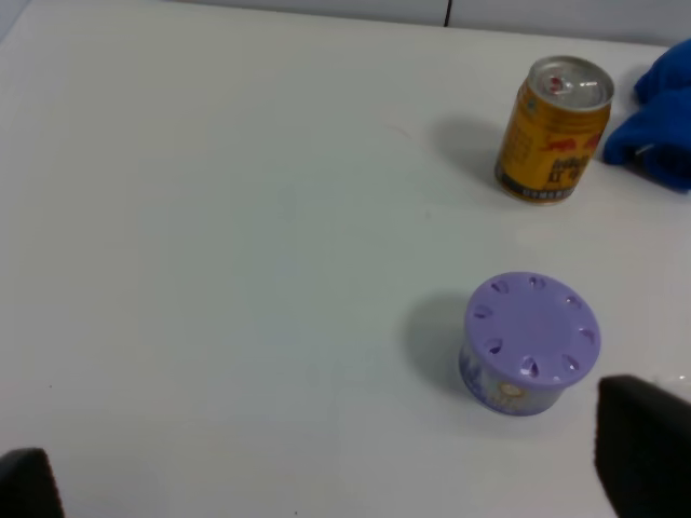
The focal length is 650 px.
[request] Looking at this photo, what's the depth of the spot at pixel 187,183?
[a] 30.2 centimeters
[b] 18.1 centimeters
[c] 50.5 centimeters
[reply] [c]
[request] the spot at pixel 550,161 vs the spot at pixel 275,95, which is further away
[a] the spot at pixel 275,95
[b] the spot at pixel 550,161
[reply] [a]
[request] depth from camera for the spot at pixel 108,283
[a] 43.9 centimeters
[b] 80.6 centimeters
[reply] [a]
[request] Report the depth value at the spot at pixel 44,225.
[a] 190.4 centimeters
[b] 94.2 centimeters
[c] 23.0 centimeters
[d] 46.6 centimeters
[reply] [d]
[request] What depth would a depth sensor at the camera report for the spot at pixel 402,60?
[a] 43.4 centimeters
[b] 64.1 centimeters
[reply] [b]
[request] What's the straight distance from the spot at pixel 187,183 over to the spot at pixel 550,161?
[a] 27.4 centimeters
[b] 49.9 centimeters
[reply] [a]
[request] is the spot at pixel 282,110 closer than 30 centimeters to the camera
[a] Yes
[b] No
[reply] [b]
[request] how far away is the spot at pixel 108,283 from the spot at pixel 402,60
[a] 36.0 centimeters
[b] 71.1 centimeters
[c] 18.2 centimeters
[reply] [a]
